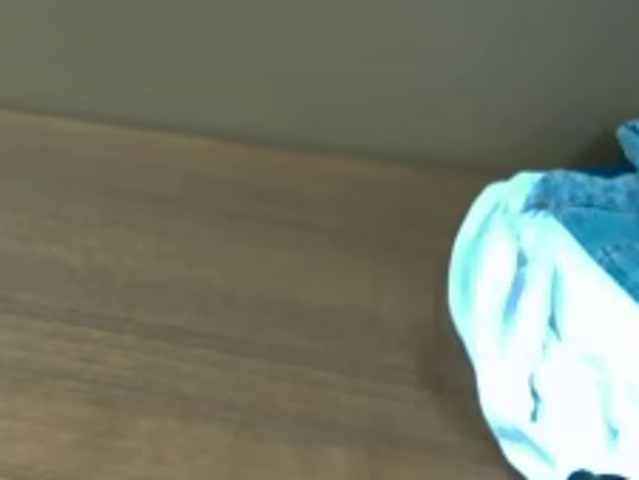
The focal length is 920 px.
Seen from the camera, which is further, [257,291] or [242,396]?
[257,291]

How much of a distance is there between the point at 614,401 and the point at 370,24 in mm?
279

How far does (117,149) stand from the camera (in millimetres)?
582

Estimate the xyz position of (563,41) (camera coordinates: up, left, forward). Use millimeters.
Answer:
(125, -147, 604)

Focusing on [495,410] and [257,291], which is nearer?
[495,410]

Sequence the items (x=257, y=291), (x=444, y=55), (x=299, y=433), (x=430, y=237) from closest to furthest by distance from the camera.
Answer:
(x=299, y=433)
(x=257, y=291)
(x=430, y=237)
(x=444, y=55)

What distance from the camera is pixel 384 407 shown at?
16.41 inches

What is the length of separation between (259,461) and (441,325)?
0.144 m

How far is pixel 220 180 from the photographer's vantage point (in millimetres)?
572

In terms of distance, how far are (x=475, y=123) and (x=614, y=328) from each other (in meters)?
0.209

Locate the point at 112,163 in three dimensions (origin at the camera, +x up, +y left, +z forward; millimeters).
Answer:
(48, 130, 565)

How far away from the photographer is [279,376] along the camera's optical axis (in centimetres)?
42.1

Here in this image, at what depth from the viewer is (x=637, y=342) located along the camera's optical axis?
454 mm

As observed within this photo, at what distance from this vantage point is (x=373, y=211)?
574mm

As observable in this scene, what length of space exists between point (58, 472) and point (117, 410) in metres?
0.043

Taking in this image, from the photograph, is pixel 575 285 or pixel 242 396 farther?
pixel 575 285

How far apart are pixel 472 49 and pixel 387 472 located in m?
0.313

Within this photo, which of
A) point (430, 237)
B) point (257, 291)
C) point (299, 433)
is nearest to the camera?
point (299, 433)

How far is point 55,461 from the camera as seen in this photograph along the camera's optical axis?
34.7 cm

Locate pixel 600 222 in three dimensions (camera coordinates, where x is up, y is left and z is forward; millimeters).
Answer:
(11, -150, 546)

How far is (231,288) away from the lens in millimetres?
471

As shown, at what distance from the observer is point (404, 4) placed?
0.583 metres

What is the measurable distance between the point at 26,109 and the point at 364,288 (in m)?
0.273
